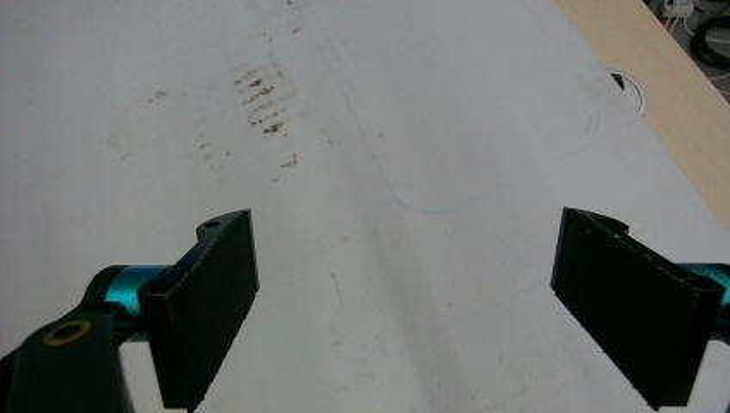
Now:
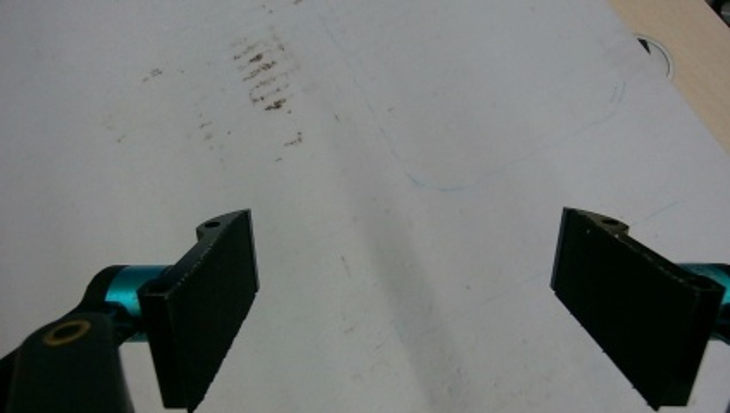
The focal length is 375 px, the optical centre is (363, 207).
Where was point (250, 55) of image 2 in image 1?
[250, 80]
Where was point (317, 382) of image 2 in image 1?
[305, 393]
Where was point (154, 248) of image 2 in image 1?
[153, 262]
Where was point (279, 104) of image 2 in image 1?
[276, 127]
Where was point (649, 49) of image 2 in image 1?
[623, 84]
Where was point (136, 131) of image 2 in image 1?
[140, 150]
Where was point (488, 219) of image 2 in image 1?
[469, 241]
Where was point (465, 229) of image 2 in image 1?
[448, 250]
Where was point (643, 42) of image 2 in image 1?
[616, 77]
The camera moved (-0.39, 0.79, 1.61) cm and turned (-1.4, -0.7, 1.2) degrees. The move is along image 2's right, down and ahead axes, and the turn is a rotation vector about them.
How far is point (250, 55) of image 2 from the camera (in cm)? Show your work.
Match in image 1: (250, 80)
Lens distortion: small
With the camera's turn undone = (250, 80) rotated by (1.4, 0.7, -1.2) degrees = (251, 73)
Disparity in y = 73 − 55 = 18 px
Pixels from centre = 73 − 207 = -134 px
Depth = (focal length × move down − pixels from centre × move ahead) ÷ disparity = (375 × 0.79 − (-134) × 1.61) ÷ 18 = (296.25 − (-215.74)) ÷ 18 = 511.99 ÷ 18 = 28.4 cm
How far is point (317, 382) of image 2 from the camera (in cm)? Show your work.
Match in image 1: (305, 393)
Lens distortion: small
With the camera's turn undone = (305, 393) rotated by (1.4, 0.7, -1.2) degrees = (314, 383)
Disparity in x = 314 − 317 = -3 px, too small to triangulate
Estimated depth ≈ 22.6 cm
